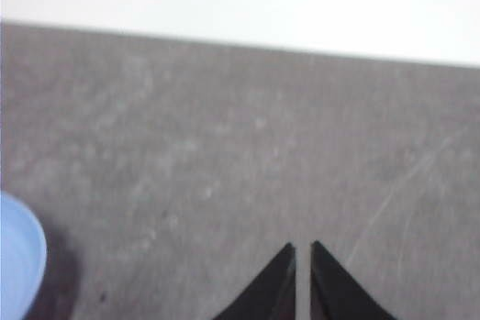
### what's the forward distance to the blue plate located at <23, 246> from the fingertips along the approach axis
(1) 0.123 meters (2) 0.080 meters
(1) 0.123 meters

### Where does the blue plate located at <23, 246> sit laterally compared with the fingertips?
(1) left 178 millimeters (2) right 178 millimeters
(1) left 178 millimeters

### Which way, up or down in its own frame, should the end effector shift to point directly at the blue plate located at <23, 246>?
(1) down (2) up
(1) down

